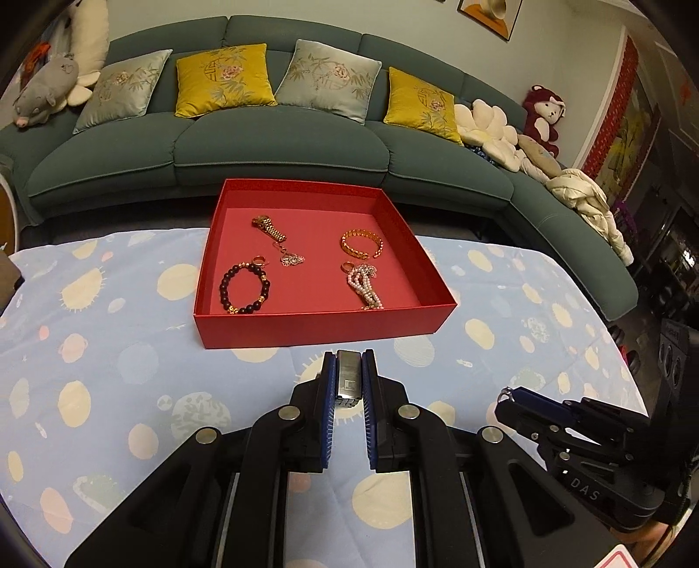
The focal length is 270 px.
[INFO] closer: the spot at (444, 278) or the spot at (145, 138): the spot at (444, 278)
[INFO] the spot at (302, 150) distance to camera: 29 in
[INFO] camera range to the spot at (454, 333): 12 in
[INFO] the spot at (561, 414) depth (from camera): 5 in
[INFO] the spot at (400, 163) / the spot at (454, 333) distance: 29 in
